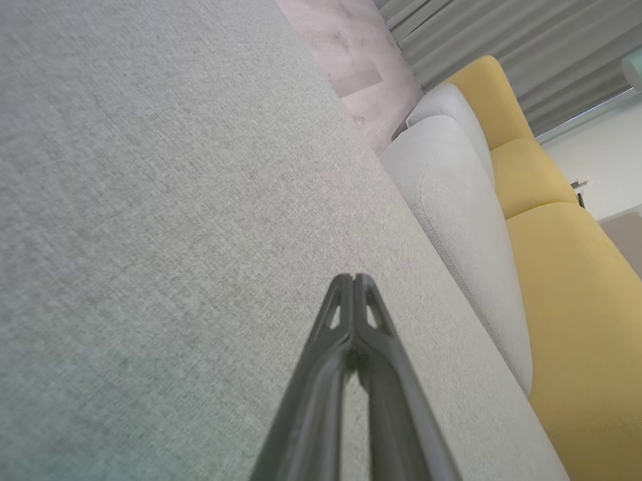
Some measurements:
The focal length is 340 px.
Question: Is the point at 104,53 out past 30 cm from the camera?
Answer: no

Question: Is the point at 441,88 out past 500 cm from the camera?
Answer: no

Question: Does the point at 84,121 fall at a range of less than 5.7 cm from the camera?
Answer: no

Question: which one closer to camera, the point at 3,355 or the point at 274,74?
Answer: the point at 3,355

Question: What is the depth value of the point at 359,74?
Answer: roughly 179.2 cm

